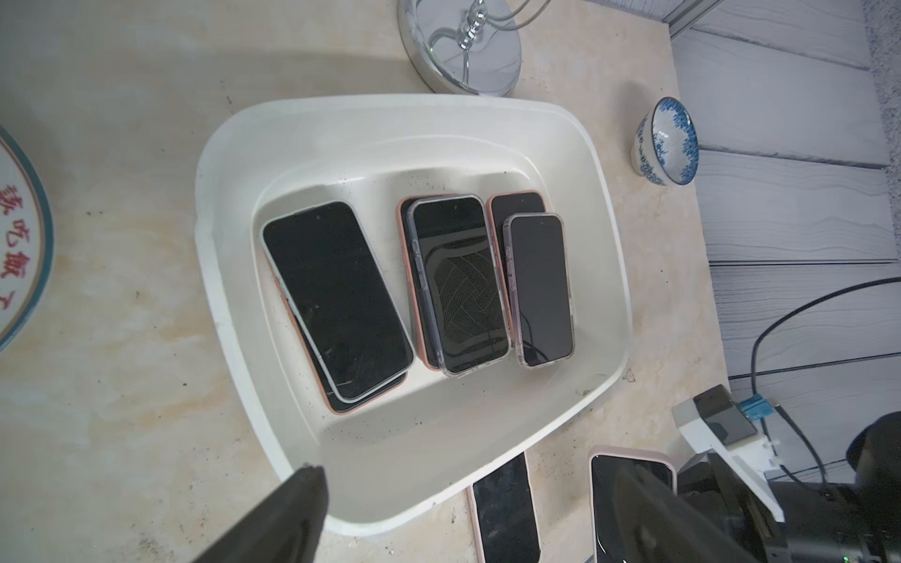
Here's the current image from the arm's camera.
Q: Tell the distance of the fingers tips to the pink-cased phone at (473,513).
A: 28 centimetres.
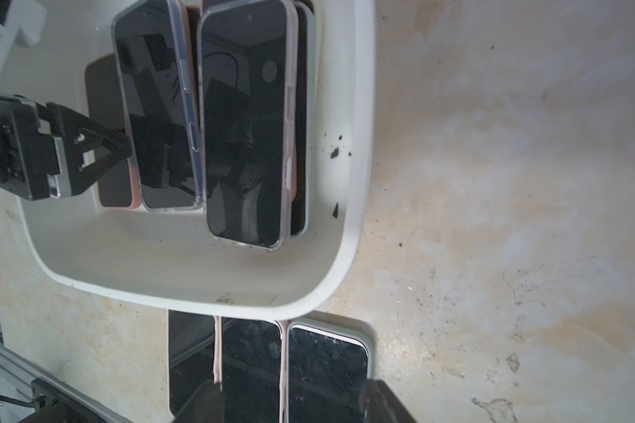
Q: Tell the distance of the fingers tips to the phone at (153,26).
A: 25 centimetres.
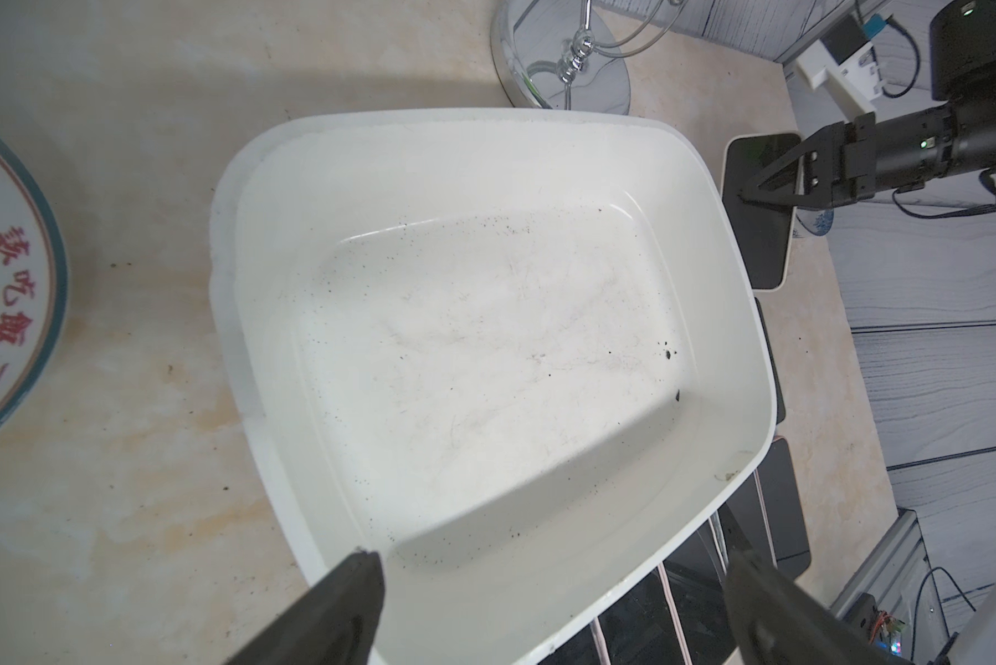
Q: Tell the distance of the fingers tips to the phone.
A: 39 centimetres.
